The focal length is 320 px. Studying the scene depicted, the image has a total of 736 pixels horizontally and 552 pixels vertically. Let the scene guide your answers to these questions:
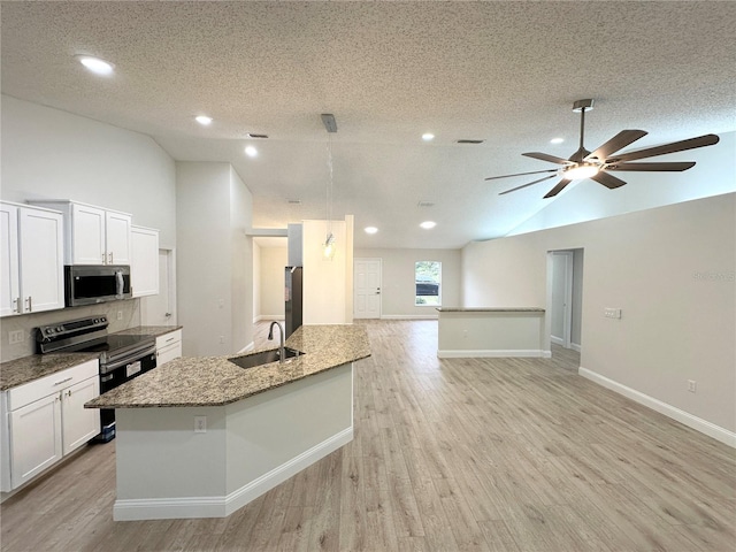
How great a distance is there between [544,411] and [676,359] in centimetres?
149

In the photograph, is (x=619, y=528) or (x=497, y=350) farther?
(x=497, y=350)

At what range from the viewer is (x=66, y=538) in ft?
6.34

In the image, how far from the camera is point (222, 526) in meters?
2.02

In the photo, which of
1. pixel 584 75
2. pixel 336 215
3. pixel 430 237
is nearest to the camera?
pixel 584 75

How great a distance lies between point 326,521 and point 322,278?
363 cm

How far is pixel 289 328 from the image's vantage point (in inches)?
227

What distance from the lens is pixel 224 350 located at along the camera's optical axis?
5199 millimetres

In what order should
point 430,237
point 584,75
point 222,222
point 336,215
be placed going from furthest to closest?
point 430,237, point 336,215, point 222,222, point 584,75

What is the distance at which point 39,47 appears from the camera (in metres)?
2.05

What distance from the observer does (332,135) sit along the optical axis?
3.58 metres

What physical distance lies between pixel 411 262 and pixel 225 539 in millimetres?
9147

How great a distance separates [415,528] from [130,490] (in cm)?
183

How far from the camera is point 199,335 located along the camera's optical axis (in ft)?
16.8

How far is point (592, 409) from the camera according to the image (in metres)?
3.71

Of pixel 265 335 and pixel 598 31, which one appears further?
pixel 265 335

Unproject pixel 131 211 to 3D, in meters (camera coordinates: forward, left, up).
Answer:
(3.99, 2.92, 0.80)

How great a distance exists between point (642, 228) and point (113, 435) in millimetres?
6216

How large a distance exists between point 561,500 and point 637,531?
407mm

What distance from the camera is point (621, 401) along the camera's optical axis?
3.94 m

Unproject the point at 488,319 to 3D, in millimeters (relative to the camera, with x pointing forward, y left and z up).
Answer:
(5930, -2207, -792)

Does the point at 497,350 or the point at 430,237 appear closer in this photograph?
the point at 497,350

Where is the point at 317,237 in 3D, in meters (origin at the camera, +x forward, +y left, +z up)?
(5.32, 0.82, 0.63)
